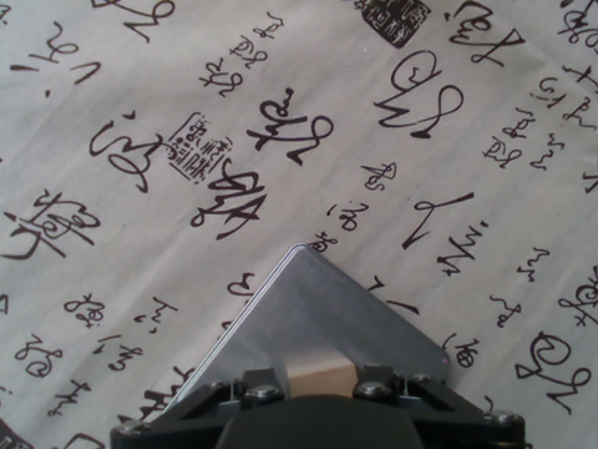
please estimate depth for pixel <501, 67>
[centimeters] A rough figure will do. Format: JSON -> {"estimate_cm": 30}
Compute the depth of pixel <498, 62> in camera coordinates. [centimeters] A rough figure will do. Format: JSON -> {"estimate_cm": 30}
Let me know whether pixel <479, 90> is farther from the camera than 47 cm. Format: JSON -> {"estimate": false}
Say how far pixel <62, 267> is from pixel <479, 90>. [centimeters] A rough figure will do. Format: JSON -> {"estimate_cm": 24}
